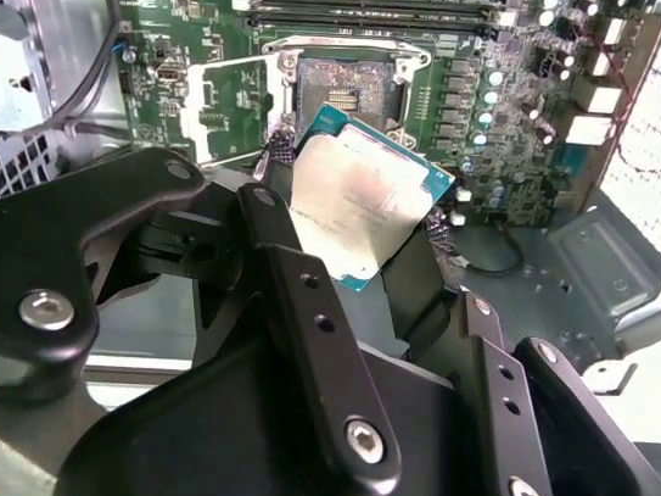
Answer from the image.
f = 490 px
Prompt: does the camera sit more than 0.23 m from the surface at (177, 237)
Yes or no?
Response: no

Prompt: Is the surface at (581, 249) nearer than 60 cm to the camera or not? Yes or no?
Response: yes

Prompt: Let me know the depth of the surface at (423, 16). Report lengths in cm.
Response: approximately 27.9 cm

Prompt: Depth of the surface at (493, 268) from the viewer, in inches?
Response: approximately 12.9 in

